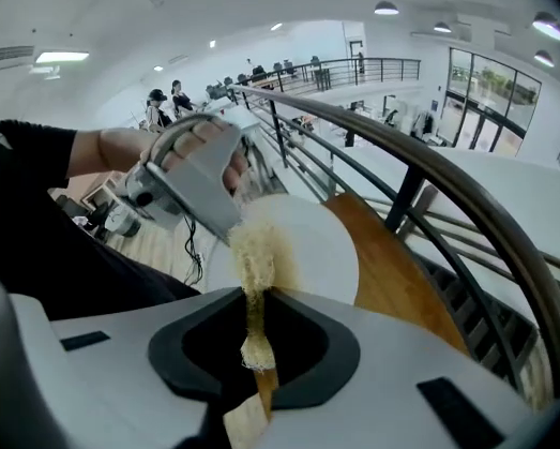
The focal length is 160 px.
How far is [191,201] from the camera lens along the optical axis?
0.331ft

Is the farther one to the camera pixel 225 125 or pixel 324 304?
pixel 225 125

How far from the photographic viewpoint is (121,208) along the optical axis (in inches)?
70.59

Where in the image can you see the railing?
(471,215)

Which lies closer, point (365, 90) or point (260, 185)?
point (260, 185)

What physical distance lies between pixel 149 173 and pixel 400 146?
2.023 ft

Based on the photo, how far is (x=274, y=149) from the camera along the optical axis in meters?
2.071

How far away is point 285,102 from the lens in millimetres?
986

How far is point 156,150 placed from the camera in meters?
0.114

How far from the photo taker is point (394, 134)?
0.433 meters

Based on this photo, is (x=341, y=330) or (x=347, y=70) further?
(x=347, y=70)

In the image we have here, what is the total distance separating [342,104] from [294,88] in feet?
4.938

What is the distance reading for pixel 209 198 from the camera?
0.105m

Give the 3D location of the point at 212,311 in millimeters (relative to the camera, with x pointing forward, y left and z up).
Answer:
(71, 32, -43)

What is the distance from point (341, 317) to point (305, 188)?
167.3 cm

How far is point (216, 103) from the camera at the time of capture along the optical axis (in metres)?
2.793

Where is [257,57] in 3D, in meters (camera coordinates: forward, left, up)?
(3.583, 0.517, 5.302)

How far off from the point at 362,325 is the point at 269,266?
6.3 cm
